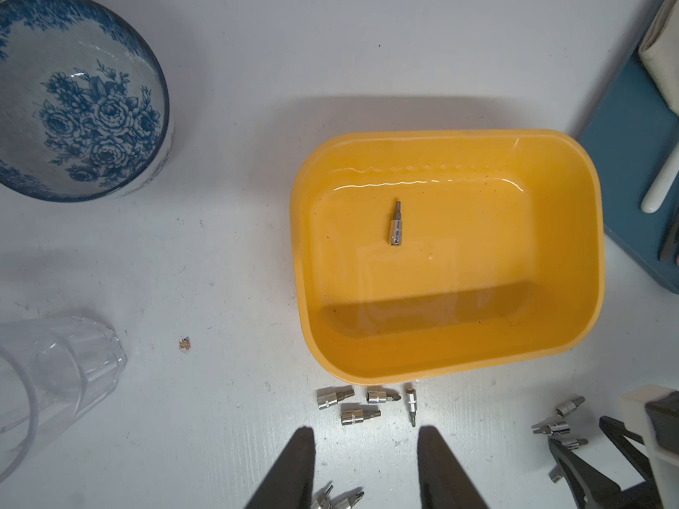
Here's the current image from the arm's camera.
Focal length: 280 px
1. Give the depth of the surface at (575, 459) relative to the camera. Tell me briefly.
The surface at (575, 459) appears at a camera distance of 9.7 in.
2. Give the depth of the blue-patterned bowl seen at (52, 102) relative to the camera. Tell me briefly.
The blue-patterned bowl seen at (52, 102) appears at a camera distance of 8.1 in.
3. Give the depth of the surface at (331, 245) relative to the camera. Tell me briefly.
The surface at (331, 245) appears at a camera distance of 10.2 in.
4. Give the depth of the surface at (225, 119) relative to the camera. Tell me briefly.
The surface at (225, 119) appears at a camera distance of 9.7 in.
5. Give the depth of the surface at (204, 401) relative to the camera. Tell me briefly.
The surface at (204, 401) appears at a camera distance of 9.5 in.
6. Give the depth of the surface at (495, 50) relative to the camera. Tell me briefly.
The surface at (495, 50) appears at a camera distance of 11.7 in.
